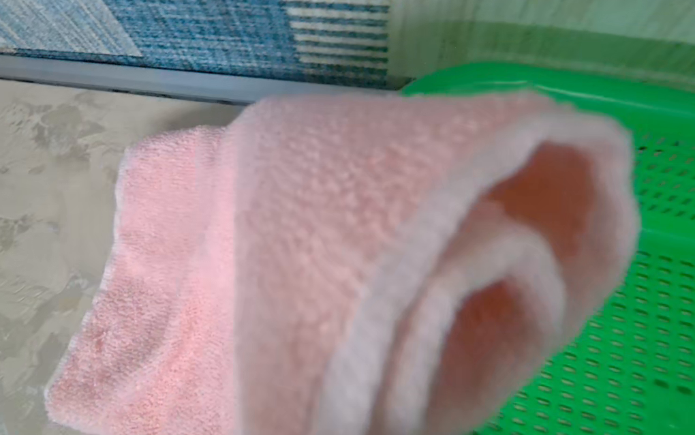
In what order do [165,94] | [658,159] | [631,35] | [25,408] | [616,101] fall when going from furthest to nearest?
[165,94]
[25,408]
[631,35]
[658,159]
[616,101]

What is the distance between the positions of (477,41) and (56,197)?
32.7cm

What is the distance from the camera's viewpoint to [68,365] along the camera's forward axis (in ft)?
0.772

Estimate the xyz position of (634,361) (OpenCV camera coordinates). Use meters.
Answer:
(0.161, 0.073, 0.286)

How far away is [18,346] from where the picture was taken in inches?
12.57

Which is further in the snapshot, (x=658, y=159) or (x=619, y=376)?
(x=619, y=376)

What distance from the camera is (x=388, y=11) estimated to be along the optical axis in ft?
0.929

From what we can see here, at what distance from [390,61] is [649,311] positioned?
21.6 cm

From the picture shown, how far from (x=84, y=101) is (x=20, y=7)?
0.269 ft

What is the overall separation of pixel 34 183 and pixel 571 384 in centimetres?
39.4

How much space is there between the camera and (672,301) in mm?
289

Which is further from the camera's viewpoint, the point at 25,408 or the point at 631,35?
the point at 25,408

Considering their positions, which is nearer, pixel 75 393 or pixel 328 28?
pixel 75 393

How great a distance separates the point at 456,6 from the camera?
0.270 metres

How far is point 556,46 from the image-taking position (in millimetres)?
291

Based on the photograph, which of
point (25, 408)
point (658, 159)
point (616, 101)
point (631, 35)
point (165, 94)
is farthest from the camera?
point (165, 94)

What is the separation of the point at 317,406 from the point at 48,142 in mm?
374

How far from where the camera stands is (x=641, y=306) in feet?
0.952

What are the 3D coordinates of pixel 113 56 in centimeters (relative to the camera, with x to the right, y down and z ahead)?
(-20.7, -13.2, 37.7)

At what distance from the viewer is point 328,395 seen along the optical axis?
7.7 centimetres

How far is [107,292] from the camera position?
0.781ft

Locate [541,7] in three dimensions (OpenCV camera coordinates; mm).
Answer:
(111, -114, 262)

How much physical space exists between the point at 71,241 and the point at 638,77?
408mm
